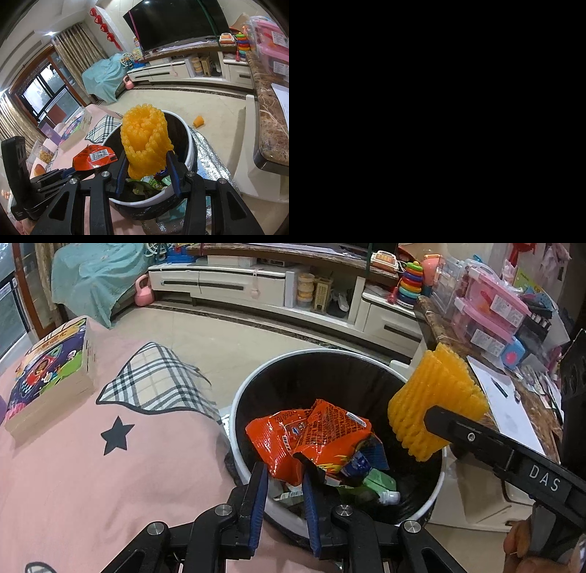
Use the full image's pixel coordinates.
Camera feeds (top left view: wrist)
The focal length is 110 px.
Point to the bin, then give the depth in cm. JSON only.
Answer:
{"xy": [190, 144], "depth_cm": 13.7}

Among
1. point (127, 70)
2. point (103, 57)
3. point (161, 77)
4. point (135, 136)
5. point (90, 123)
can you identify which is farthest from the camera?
point (103, 57)

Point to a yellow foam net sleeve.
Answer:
[144, 139]

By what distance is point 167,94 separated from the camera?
3.856ft

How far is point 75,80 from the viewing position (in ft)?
6.526

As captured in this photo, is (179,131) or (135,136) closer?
(135,136)

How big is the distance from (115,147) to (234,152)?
60.8 cm

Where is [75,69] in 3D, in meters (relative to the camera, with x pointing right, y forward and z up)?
(-1.519, 1.806, 1.175)

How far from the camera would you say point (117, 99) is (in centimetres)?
176.9

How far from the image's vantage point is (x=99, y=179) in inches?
2.69

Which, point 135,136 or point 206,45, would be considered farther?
point 206,45

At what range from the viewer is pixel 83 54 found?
1783 millimetres

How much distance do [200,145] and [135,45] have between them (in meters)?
1.820

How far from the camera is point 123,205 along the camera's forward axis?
0.423 feet

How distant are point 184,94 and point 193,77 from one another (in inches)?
8.12

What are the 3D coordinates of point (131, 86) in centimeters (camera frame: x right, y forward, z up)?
(-25.6, 177.2, 61.7)

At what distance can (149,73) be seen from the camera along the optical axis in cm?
134.2

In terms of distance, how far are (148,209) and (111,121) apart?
1.033 feet

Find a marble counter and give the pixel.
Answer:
(267, 126)

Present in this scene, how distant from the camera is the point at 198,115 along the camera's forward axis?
0.777 metres
